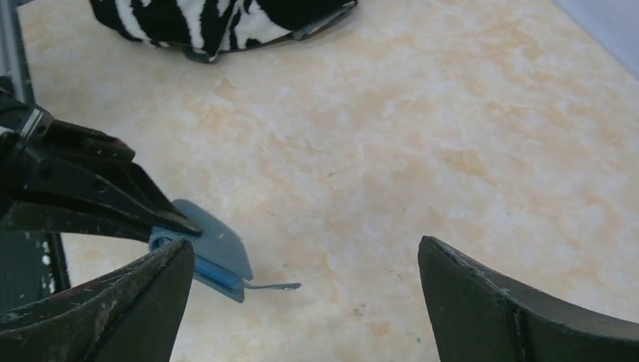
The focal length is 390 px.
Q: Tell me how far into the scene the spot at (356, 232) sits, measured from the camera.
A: I'd say 41.8 cm.
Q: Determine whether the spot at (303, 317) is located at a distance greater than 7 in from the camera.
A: yes
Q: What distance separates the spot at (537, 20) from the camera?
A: 53.3 cm from the camera.
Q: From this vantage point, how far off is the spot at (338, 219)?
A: Roughly 42.6 cm.
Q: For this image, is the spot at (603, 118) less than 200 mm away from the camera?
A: no
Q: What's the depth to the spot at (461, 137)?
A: About 46.1 cm from the camera.
